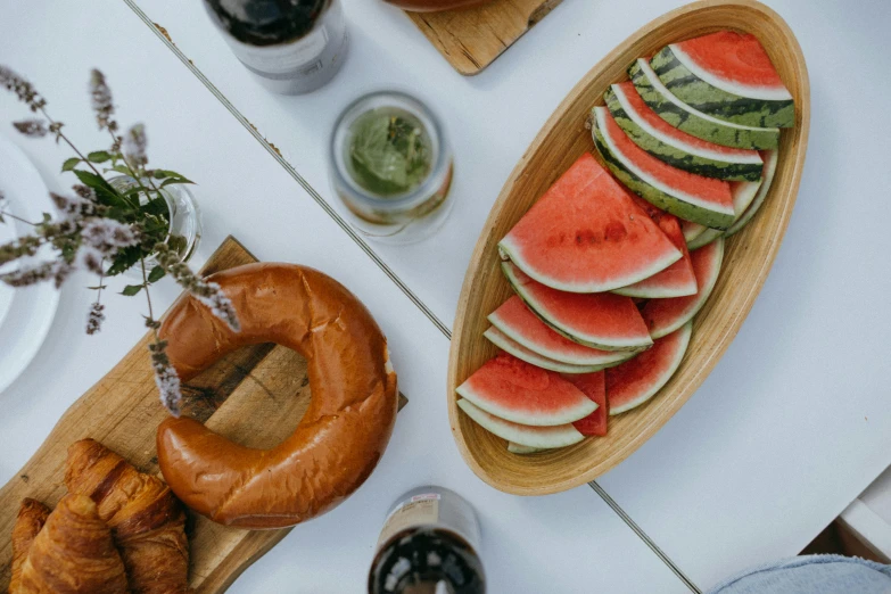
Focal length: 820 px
- Which of these is closer to the viewer: the glass of green drink at x=392, y=167 or the lavender sprig at x=198, y=287? Format: JSON
- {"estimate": "lavender sprig"}
- Let me know the depth of the croissant at x=134, y=517. In metres, please. Format: JSON
- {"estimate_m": 0.564}
- what is distance of the pretzel bagel at x=323, y=425 to the camera
In metres, please. Format: JSON
- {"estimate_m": 0.559}
- Depth to the watermelon slice at x=587, y=236, please. In metres, please. Format: JSON
- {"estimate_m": 0.550}
- distance camera the surface at x=384, y=124
In metres, please. Format: JSON
- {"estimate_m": 0.527}
- Tell me the distance from the viewpoint to the surface at x=648, y=363. In metres, please. Format: JSON
- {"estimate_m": 0.580}
- What is the distance between the camera and the surface at x=427, y=79? In metres, please. Format: JSON
- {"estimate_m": 0.618}
